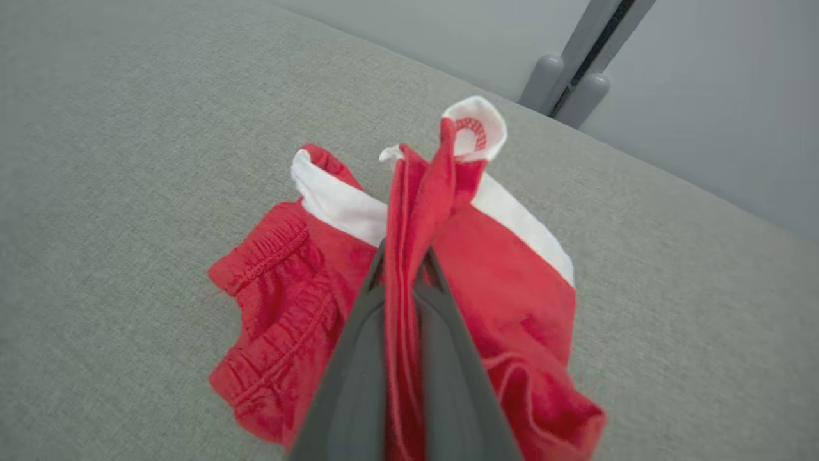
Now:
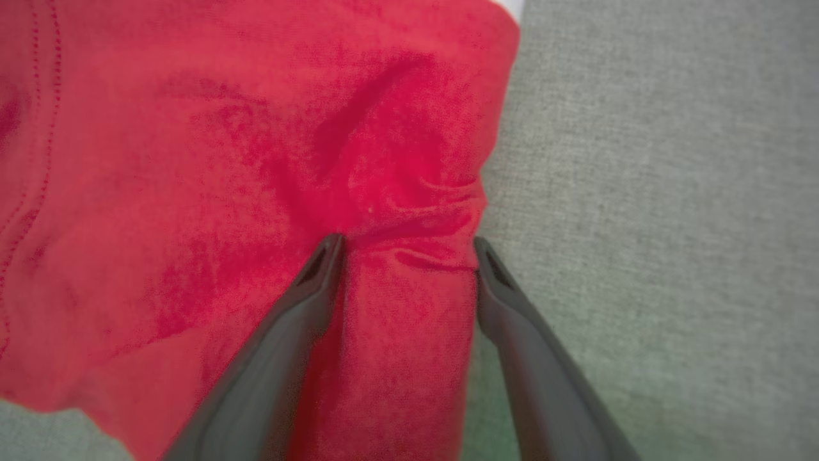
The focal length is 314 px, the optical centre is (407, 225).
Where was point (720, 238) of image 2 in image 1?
[631, 423]
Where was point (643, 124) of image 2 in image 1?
[602, 342]
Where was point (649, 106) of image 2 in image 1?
[607, 331]
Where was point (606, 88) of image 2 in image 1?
[585, 313]
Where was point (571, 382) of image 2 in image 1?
on the gripper
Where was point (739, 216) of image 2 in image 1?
[644, 412]
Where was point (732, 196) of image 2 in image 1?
[642, 399]
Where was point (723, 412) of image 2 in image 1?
out of view
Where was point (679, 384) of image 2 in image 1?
out of view
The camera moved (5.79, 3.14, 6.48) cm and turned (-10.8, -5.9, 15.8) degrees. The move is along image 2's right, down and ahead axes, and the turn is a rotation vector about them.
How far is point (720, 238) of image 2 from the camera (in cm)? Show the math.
In image 1: (631, 423)
Lens distortion: too large to triangulate
Depth ≈ 8.7 cm
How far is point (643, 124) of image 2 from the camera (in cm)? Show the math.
In image 1: (602, 342)
Lens distortion: small
Without the rotation = (602, 342) rotated by (10.8, 5.9, -15.8) degrees = (660, 222)
Shift in y = 222 − 124 = 98 px
Pixels from centre = 222 − 225 = -3 px
Depth = (focal length × move down − pixels from centre × move ahead) / shift = (314 × 3.14 − (-3) × 6.48) / 98 = (985.96 − (-19.44)) / 98 = 1005.4 / 98 = 10.3 cm
